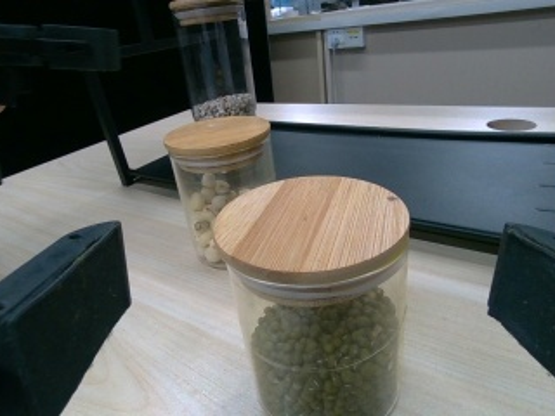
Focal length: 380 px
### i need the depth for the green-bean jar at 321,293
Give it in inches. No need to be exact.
5

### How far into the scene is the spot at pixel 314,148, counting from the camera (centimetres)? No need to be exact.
46

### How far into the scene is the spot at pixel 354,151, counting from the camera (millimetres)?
433

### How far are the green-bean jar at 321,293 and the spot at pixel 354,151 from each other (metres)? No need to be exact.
0.33

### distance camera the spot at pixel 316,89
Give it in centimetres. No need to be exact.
208

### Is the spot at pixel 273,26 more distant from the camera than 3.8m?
No.

